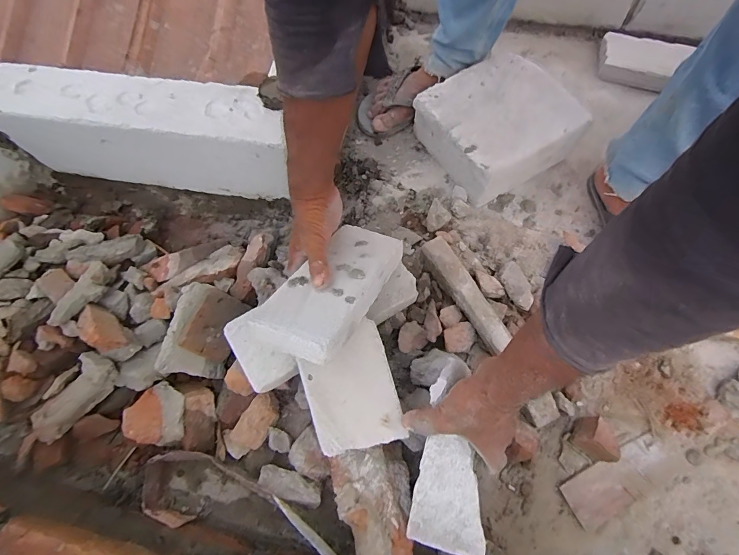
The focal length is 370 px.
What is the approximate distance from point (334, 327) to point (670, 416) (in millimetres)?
493

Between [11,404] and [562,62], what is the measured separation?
1.123m

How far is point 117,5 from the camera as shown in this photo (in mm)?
1206

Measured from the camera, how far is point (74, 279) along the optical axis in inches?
22.23

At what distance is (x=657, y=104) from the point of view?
1.702ft

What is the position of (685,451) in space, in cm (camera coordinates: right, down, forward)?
(42.3, 23.2, 49.8)

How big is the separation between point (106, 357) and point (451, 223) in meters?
0.561

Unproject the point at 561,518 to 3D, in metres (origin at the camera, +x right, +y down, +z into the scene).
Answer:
(0.248, 0.310, 0.479)

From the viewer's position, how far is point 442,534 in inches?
16.02

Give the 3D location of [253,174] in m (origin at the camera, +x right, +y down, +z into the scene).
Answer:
(-0.182, -0.163, 0.587)

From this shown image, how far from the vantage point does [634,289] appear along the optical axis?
0.742ft

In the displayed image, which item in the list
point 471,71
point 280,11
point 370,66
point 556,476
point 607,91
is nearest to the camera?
point 280,11

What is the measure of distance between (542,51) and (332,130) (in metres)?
0.642

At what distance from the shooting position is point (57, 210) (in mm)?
662

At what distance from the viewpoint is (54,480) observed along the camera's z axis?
1.664ft

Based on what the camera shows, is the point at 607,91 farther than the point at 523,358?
Yes

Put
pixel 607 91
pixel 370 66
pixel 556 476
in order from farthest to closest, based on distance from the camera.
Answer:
pixel 607 91, pixel 556 476, pixel 370 66

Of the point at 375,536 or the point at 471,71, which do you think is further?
the point at 471,71

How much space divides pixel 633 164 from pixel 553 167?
147 mm

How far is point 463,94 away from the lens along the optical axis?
2.010ft

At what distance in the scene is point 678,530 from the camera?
47.0cm

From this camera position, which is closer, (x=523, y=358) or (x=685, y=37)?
(x=523, y=358)

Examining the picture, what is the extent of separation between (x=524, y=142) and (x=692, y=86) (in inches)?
7.79
